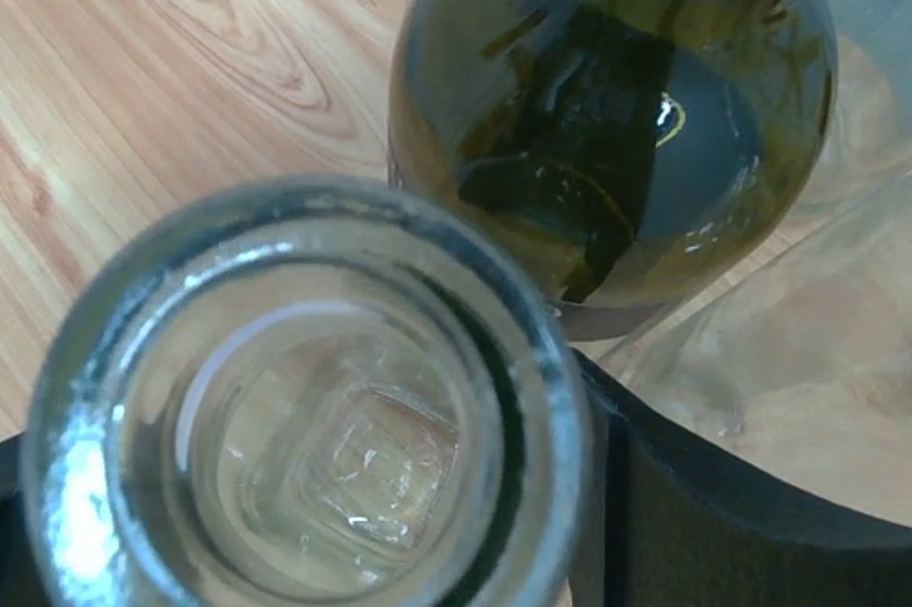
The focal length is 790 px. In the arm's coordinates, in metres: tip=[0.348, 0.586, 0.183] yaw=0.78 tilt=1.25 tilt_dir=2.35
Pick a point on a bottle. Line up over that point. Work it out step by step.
Bottle: pixel (613, 77)
Spot straight below the gripper: (372, 369)
Offset right in the image ≈ 0.032 m
Offset up in the image ≈ 0.026 m
Image right, in the arm's axes = (cos(yaw), sin(yaw)) = (cos(0.78), sin(0.78)) = (0.711, 0.703)
Image up, in the arm's axes = (-sin(yaw), cos(yaw)) = (-0.703, 0.711)
Move = offset right × image right + offset up × image up = 0.032 × (0.711, 0.703) + 0.026 × (-0.703, 0.711) = (0.004, 0.041) m
New position = tip + move = (0.348, 0.586) + (0.004, 0.041) = (0.352, 0.627) m
Length of the move = √(0.004² + 0.041²) = 0.041 m
Lined up to begin with (within 0.02 m)? 0.041 ≥ 0.02, so no
